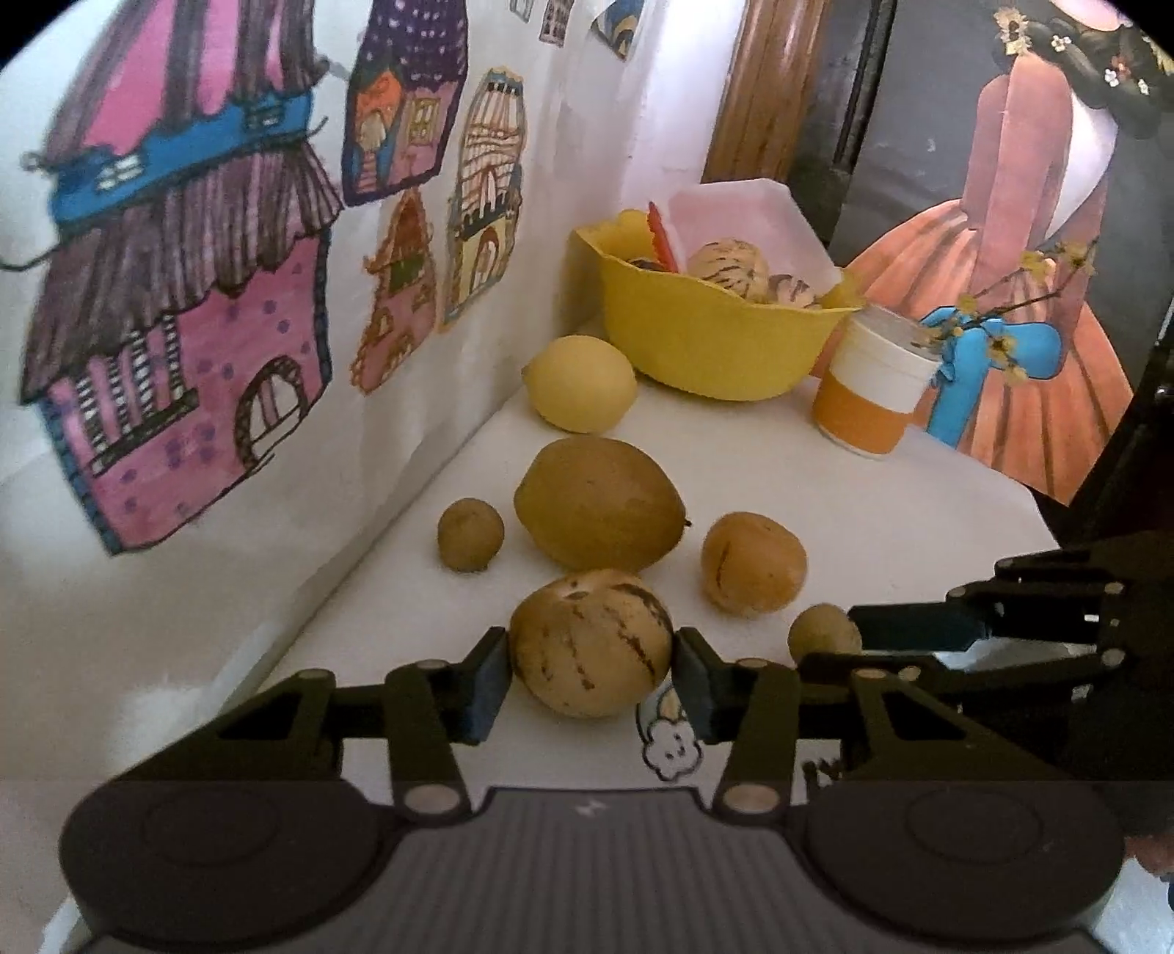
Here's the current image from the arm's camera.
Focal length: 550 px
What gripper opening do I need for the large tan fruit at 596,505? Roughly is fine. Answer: Probably around 6 cm.
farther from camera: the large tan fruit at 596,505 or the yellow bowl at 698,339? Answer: The yellow bowl sits farther back.
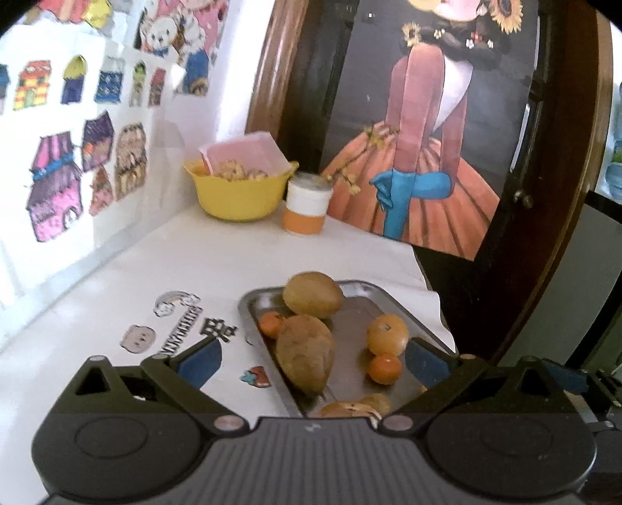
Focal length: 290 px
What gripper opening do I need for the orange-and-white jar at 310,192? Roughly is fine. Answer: Probably around 8 cm.
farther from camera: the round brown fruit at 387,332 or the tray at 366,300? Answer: The tray sits farther back.
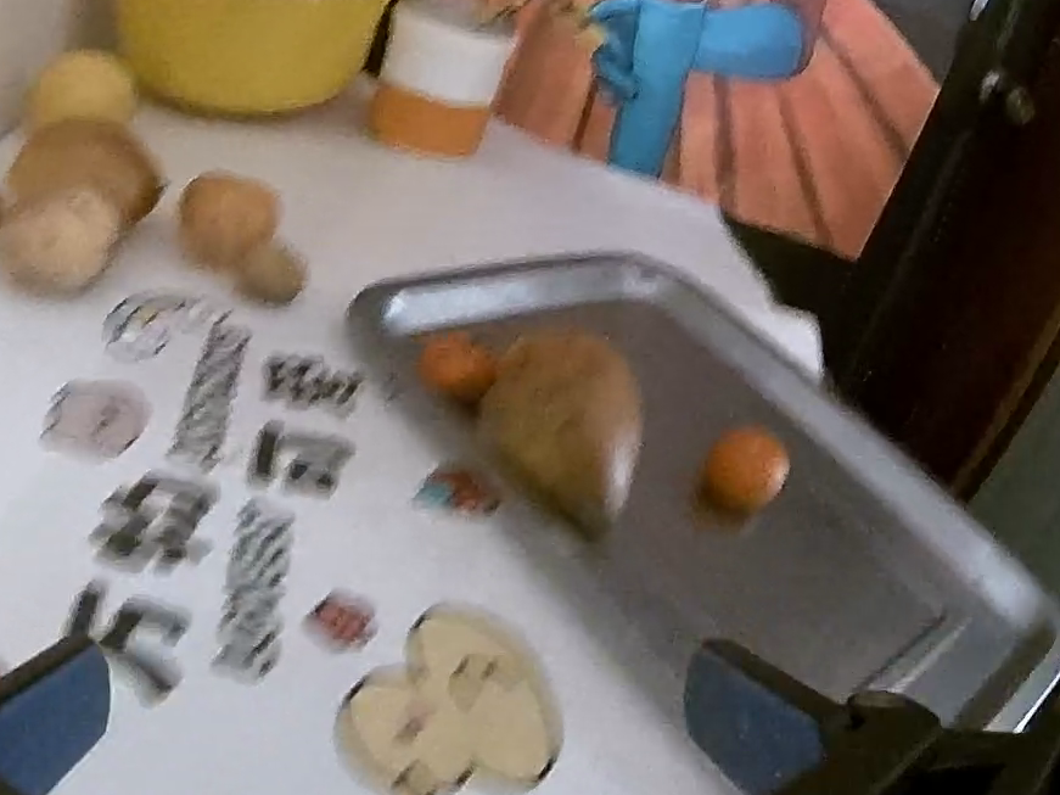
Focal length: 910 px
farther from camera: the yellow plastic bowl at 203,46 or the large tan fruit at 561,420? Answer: The yellow plastic bowl sits farther back.
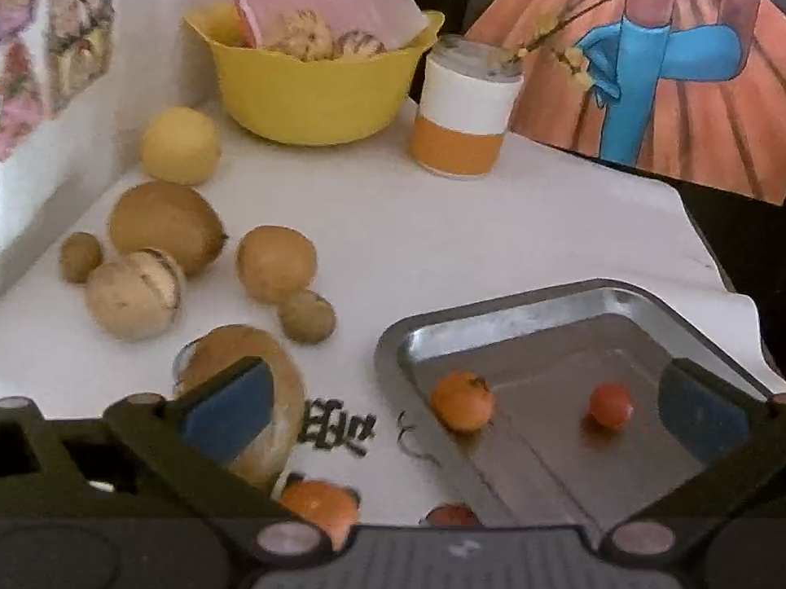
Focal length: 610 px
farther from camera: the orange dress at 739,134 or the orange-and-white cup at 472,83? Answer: The orange dress sits farther back.
